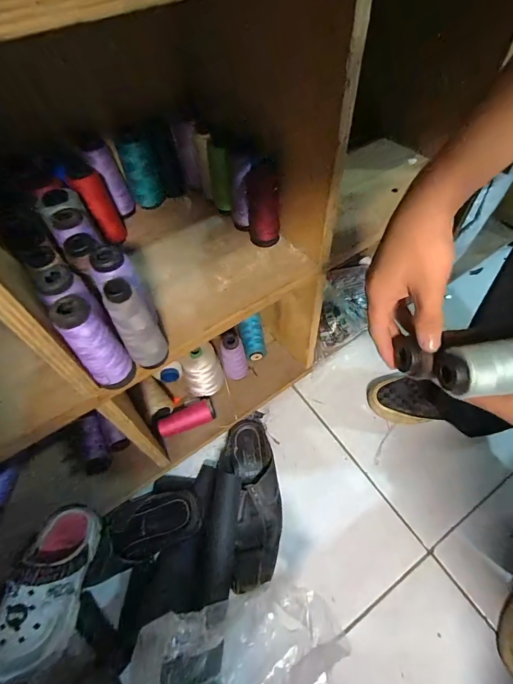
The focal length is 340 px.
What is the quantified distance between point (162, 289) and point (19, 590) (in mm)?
443

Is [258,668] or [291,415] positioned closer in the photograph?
[258,668]

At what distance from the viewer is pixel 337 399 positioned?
0.748 meters

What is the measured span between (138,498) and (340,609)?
38.7cm

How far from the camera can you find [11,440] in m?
0.355

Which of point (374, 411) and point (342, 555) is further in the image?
point (374, 411)

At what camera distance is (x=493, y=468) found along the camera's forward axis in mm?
666

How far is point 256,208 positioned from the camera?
18.92 inches

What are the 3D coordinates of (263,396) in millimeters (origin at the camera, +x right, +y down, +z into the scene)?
(14, 114, 714)

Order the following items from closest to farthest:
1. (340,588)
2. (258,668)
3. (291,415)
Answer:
(258,668) < (340,588) < (291,415)

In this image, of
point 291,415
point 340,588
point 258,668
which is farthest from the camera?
point 291,415

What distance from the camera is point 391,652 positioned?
0.511m

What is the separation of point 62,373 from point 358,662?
0.585m

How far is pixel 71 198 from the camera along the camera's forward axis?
16.06 inches

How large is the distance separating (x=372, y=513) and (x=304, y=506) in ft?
0.410

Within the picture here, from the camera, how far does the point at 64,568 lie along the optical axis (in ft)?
1.550

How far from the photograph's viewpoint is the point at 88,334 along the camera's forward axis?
310 millimetres

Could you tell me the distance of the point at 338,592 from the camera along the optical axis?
56.0cm

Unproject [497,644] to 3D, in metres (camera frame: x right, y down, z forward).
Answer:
(0.358, 0.448, 0.504)

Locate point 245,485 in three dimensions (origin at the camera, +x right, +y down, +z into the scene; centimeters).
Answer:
(-2.0, 26.2, 62.0)

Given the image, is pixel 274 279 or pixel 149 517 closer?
pixel 274 279

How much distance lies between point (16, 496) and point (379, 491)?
629mm

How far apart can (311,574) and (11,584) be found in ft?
1.453
